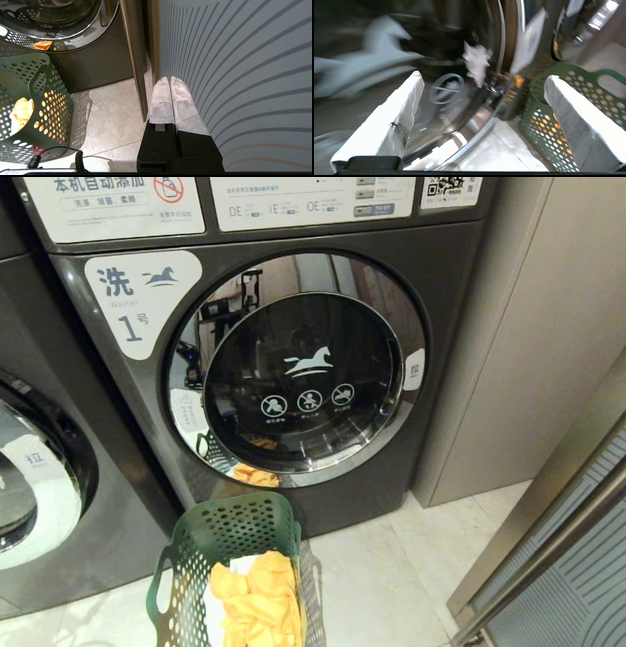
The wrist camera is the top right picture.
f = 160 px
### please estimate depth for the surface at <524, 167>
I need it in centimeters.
The surface at <524, 167> lies at roughly 64.9 cm from the camera.

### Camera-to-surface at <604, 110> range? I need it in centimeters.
From where the picture was taken, the surface at <604, 110> is about 57.5 cm away.

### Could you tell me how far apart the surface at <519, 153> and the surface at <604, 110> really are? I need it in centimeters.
From the surface at <519, 153> to the surface at <604, 110> it is 36.2 cm.

